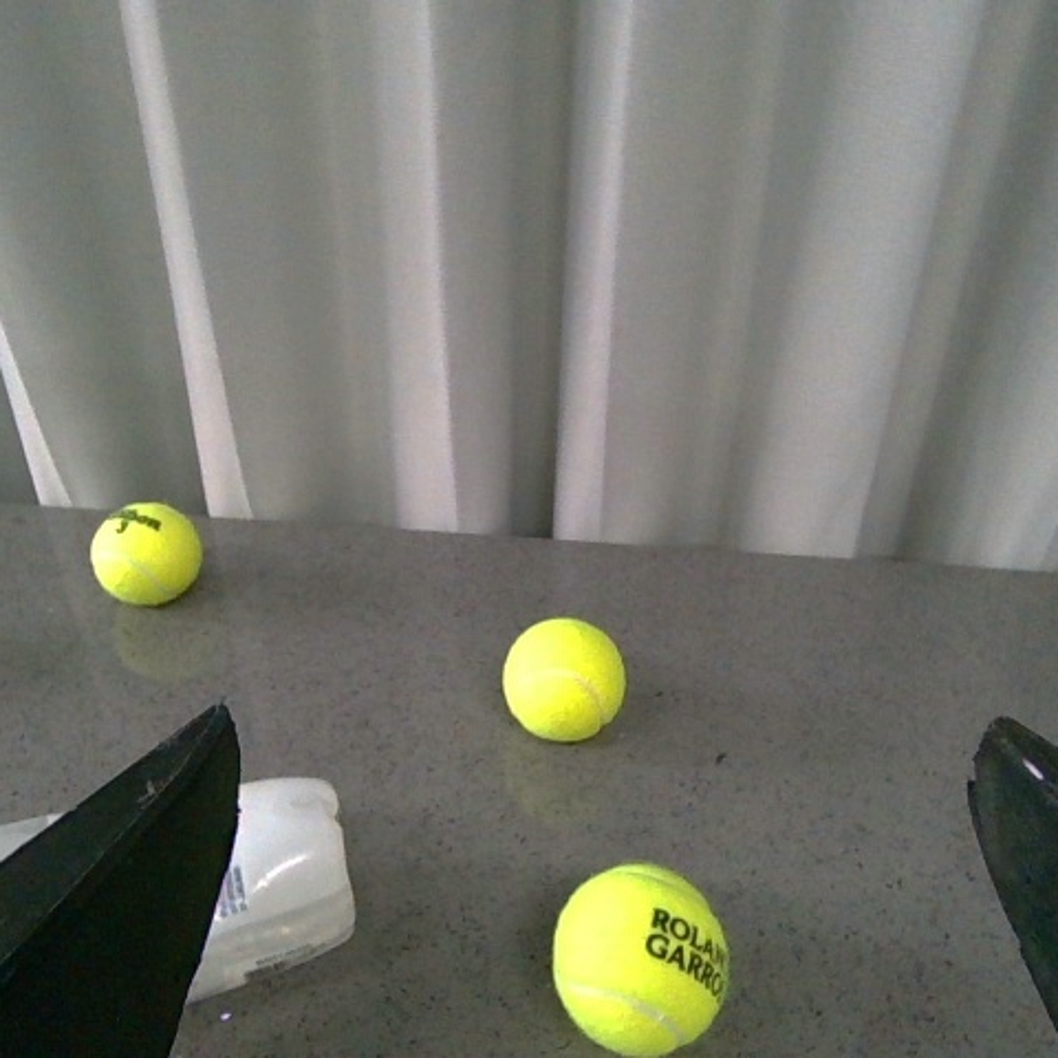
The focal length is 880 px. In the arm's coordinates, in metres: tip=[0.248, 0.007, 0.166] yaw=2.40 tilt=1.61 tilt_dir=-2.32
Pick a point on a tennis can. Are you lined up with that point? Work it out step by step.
Tennis can: at (272, 884)
Spot straight below the gripper: below the image
Gap right in the image ≈ -0.111 m
Gap up in the image ≈ 0.166 m
Image right, in the arm's axes = (cos(yaw), sin(yaw)) = (cos(2.40), sin(2.40)) = (-0.737, 0.675)
Image up, in the arm's axes = (-sin(yaw), cos(yaw)) = (-0.675, -0.737)
Move = gap right × image right + gap up × image up = -0.111 × (-0.737, 0.675) + 0.166 × (-0.675, -0.737) = (-0.030, -0.197) m
New position = tip + move = (0.248, 0.007) + (-0.030, -0.197) = (0.218, -0.190) m
Length of the move = √((-0.030)² + (-0.197)²) = 0.199 m
Lined up (within 0.02 m)? 0.199 ≥ 0.02, so no
